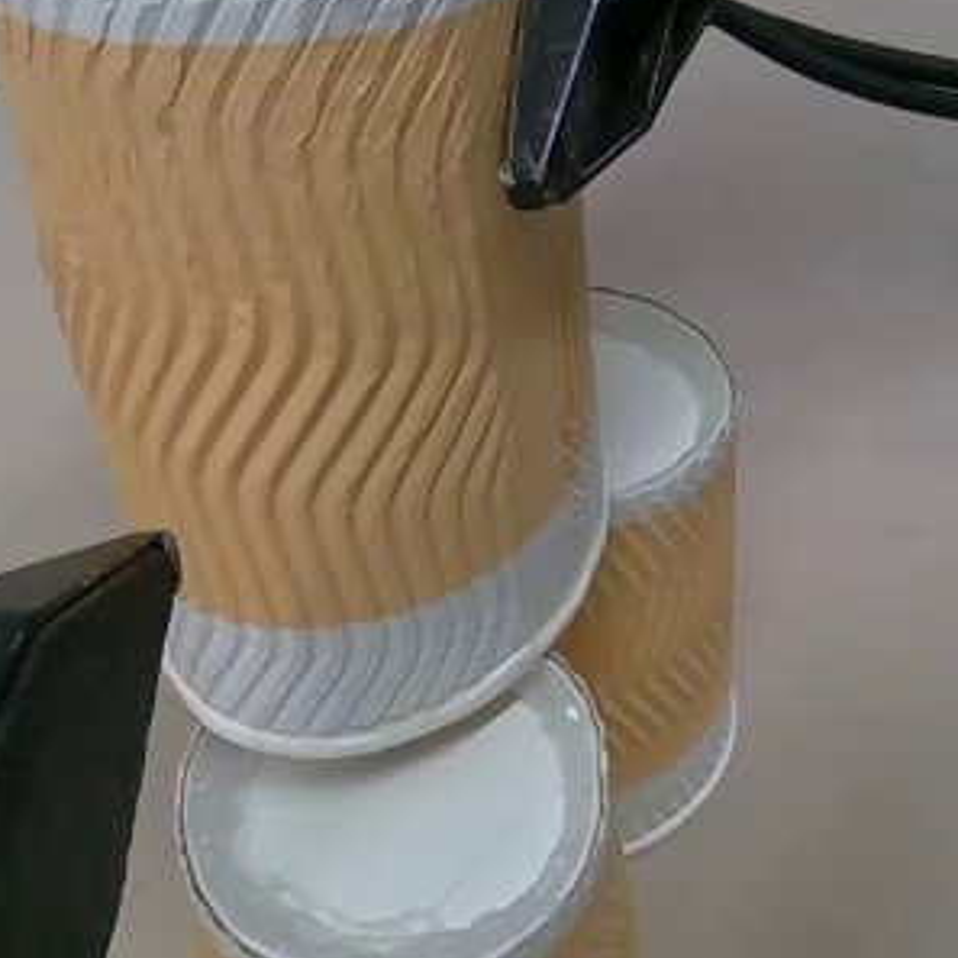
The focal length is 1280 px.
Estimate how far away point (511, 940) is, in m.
0.136
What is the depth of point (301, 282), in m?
0.113
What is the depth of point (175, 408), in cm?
12.0
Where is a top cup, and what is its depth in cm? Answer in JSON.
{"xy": [256, 1], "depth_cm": 10.0}
